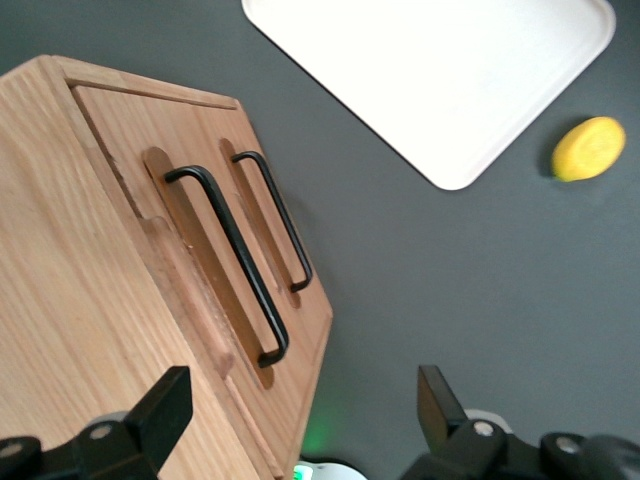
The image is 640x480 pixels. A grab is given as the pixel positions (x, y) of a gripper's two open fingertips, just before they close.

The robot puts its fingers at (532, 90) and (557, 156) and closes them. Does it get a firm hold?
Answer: No

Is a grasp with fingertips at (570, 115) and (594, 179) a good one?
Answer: Yes

